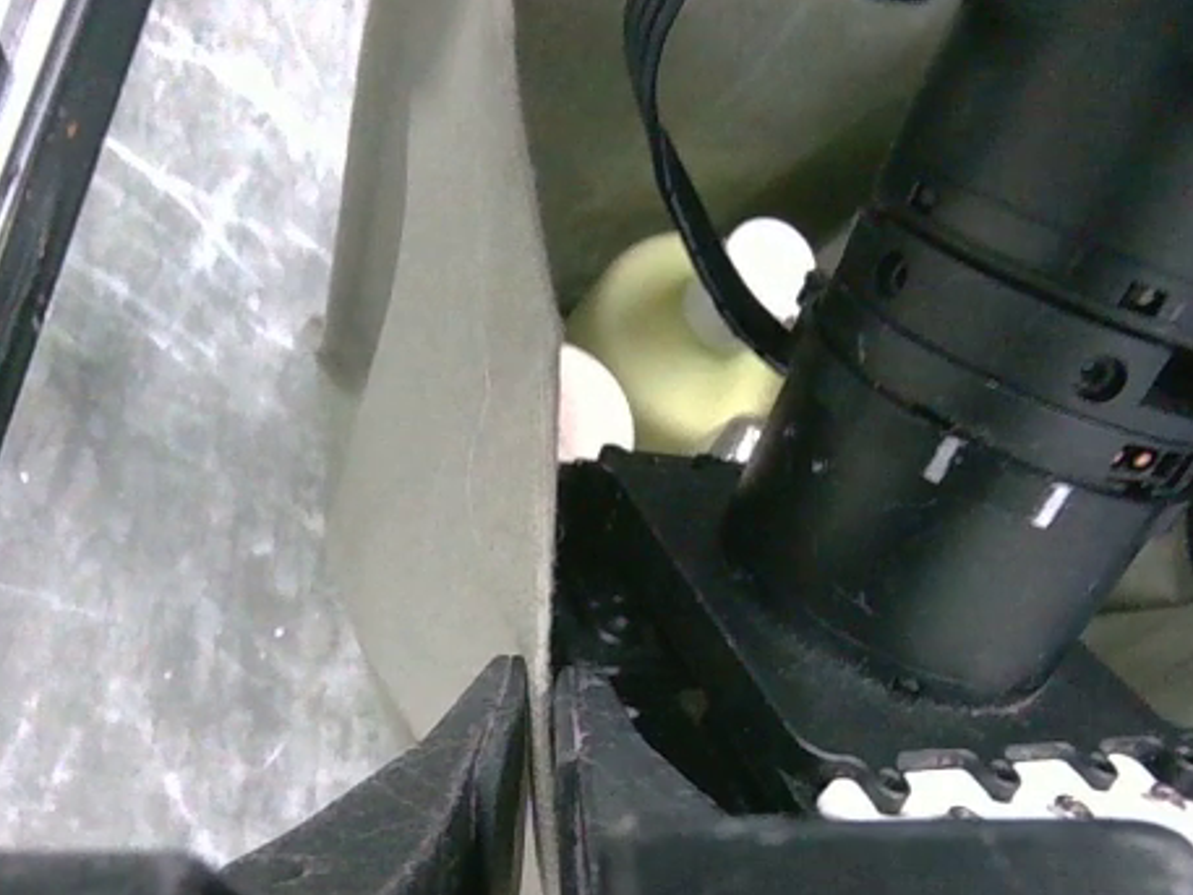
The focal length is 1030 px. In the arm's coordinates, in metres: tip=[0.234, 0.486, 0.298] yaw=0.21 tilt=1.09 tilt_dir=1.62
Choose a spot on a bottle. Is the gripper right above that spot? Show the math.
Bottle: at (651, 324)
Where the gripper would land: (366, 712)
Error right in the image ≈ 0.075 m
Error up in the image ≈ 0.126 m
Image right, in the arm's axes = (cos(yaw), sin(yaw)) = (cos(0.21), sin(0.21)) = (0.978, 0.208)
Image up, in the arm's axes = (-sin(yaw), cos(yaw)) = (-0.208, 0.978)
Move = error right × image right + error up × image up = 0.075 × (0.978, 0.208) + 0.126 × (-0.208, 0.978) = (0.047, 0.139) m
Target = tip + move = (0.234, 0.486) + (0.047, 0.139) = (0.281, 0.625) m
Distance to move = √(0.047² + 0.139²) = 0.147 m
Lined up (within 0.02 m)? 0.147 ≥ 0.02, so no
